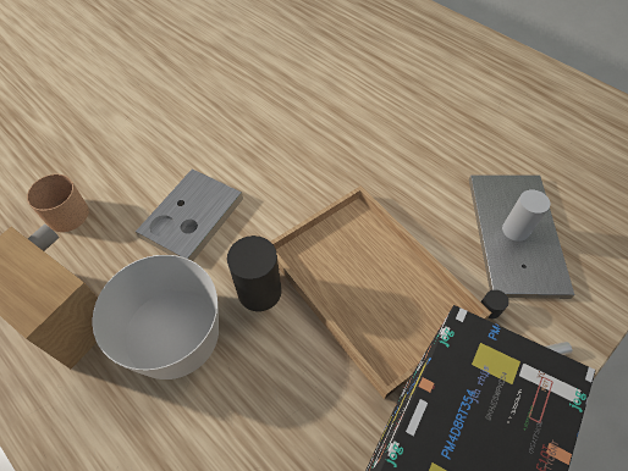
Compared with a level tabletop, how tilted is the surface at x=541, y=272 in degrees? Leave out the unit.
0
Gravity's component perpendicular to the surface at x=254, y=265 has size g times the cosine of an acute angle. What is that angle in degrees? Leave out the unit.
0
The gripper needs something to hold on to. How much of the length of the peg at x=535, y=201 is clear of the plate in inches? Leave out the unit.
2.5
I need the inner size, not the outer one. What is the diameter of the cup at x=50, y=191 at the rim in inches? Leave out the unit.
2.3
